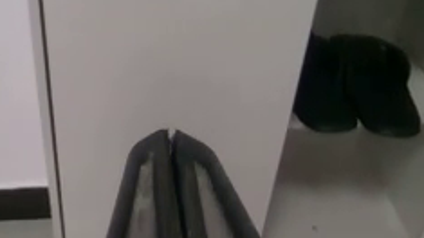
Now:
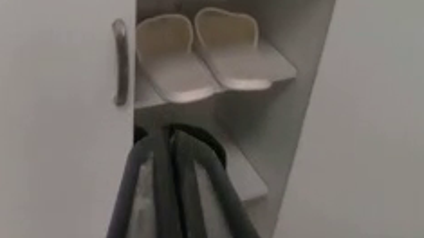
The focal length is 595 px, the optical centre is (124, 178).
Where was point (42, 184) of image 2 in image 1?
[211, 7]
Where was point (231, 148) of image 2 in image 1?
[413, 69]
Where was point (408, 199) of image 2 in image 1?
out of view
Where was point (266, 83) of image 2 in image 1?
out of view
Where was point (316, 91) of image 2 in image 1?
out of view
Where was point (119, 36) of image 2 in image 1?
out of view
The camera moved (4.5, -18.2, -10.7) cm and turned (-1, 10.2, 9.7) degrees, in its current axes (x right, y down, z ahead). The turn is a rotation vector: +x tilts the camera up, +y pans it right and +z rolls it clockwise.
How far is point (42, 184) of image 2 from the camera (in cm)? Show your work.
In image 1: (211, 7)
Lens distortion: small
Without the rotation = (211, 7) rotated by (1, -10.2, -9.7) degrees = (74, -7)
Parallax in y = -7 - 184 = -191 px
Pixels from centre = -7 - 178 = -185 px
Depth = (focal length * move down - pixels from centre * move ahead) / parallax = (595 * (-18.2) - (-185) * (-10.7)) / (-191) = (-10829 - 1979.5) / (-191) = -12808.5 / (-191) = 67.1 cm
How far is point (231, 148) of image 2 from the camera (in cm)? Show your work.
In image 1: (413, 69)
Lens distortion: small
Without the rotation = (413, 69) rotated by (1, -10.2, -9.7) degrees = (271, 30)
Parallax in y = 30 - 148 = -118 px
Pixels from centre = 30 - 178 = -148 px
Depth = (focal length * move down - pixels from centre * move ahead) / parallax = (595 * (-18.2) - (-148) * (-10.7)) / (-118) = (-10829 - 1583.6) / (-118) = -12412.6 / (-118) = 105.2 cm
